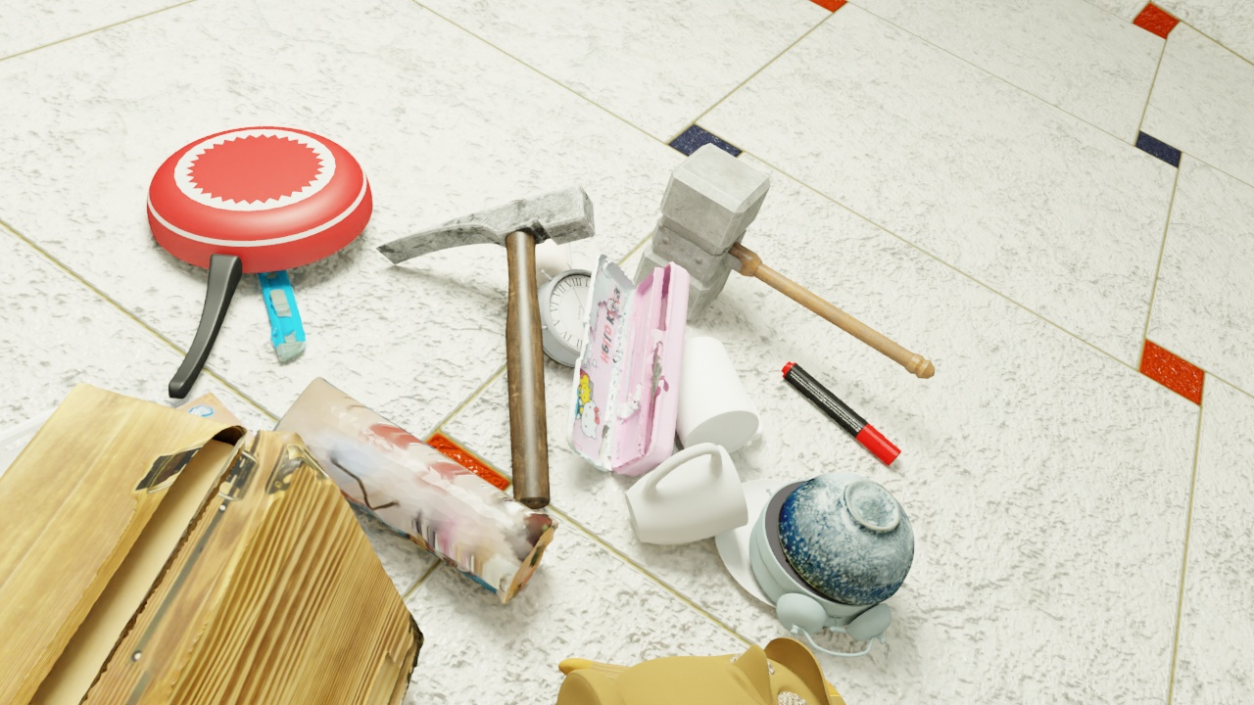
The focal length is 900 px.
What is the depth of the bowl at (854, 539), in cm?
72.6
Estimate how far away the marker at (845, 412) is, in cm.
92.4
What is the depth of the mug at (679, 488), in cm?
74.6
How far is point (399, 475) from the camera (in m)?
0.660
